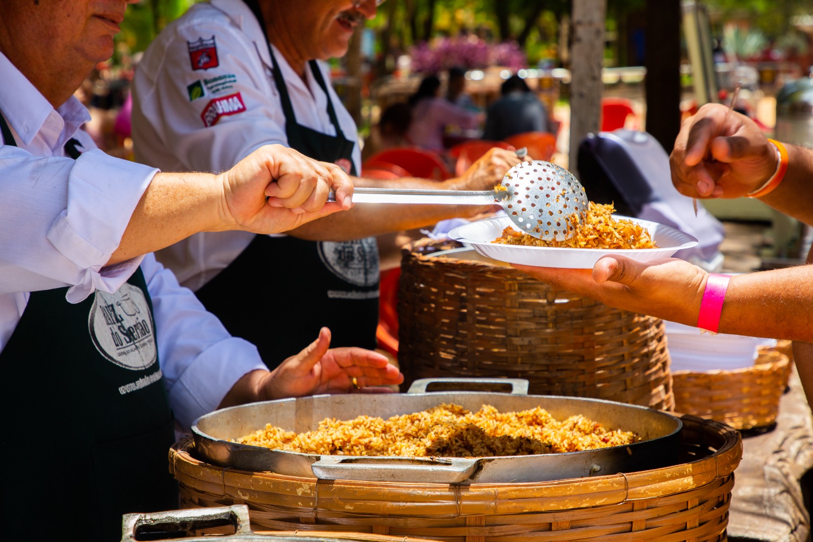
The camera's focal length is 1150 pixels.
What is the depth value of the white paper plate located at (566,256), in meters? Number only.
1.173

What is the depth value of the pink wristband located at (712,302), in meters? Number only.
1.170

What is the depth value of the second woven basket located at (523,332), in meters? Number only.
1.423

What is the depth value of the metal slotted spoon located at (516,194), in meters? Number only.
1.305

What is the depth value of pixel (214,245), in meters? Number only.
1.665

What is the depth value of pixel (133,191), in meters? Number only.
1.046

